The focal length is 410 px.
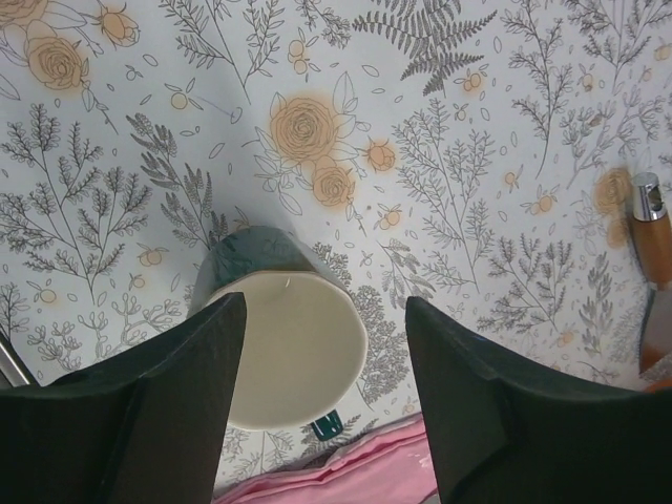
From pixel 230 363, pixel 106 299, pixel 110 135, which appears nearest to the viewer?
pixel 230 363

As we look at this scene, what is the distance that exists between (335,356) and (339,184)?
125 millimetres

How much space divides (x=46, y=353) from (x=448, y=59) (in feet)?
1.08

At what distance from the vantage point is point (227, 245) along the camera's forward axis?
241 mm

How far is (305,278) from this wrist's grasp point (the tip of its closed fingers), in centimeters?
2.8

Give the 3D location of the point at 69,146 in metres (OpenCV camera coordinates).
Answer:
(-0.149, -0.063, 0.236)

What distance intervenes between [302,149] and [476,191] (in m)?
0.14

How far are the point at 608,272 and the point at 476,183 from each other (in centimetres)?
16.9

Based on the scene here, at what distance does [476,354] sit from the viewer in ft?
0.30

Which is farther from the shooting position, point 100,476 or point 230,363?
point 230,363

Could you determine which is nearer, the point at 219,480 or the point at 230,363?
the point at 230,363

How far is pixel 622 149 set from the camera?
0.33 m

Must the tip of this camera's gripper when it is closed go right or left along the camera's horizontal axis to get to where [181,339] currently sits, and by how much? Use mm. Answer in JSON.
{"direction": "left", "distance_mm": 34}

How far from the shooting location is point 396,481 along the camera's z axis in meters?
0.37

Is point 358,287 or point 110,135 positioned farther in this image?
point 358,287

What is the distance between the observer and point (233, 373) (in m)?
0.14

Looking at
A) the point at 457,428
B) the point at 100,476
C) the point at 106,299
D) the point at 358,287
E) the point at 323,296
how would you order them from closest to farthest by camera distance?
1. the point at 100,476
2. the point at 457,428
3. the point at 323,296
4. the point at 106,299
5. the point at 358,287

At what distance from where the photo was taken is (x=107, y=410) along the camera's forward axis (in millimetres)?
61

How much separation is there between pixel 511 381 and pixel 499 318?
0.998ft

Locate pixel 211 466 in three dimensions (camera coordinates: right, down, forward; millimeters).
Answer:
(-32, 58, 113)

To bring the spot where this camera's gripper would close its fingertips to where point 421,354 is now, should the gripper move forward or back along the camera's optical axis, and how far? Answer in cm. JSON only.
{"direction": "back", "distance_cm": 2.3}

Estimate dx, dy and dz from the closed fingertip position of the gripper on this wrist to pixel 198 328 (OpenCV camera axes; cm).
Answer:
(-3.2, 0.1, -4.3)

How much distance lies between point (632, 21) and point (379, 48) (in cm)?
19.6

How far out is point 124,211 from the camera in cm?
25.4

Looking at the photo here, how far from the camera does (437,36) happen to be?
26.6 cm

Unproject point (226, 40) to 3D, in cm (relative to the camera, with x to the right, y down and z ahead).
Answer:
(-5.9, -12.5, 23.8)

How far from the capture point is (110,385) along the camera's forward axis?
2.68 inches
